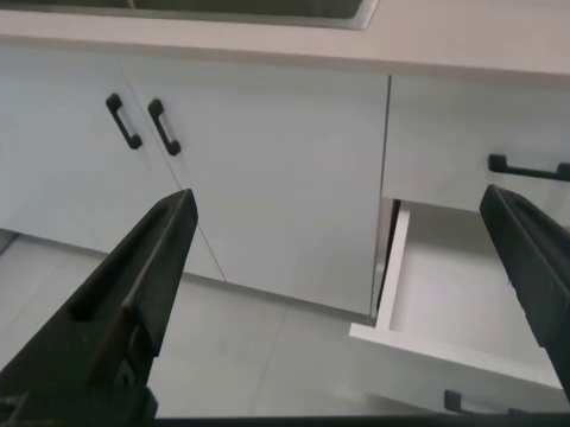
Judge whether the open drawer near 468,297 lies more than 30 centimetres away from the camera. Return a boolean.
True
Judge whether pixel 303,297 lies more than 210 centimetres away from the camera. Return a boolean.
False
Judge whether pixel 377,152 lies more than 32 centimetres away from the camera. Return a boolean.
True
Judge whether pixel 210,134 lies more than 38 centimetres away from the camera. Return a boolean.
True
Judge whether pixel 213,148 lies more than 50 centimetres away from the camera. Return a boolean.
True
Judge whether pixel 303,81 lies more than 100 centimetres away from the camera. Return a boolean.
False
